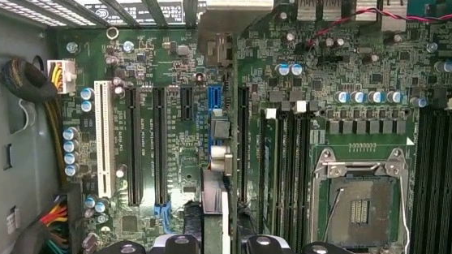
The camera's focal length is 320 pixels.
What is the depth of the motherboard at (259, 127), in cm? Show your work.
Physical size ≈ 27.5 cm
Opposite edges: (63, 118), (419, 136)
Size in pixels = √((419 - 63)² + (136 - 118)²) = 356 px
Distance = focal length · physical size / size in pixels = 320 · 27.5 / 356 = 24.7 cm
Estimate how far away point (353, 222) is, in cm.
25.3
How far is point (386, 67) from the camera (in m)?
0.241
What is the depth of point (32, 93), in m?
0.180
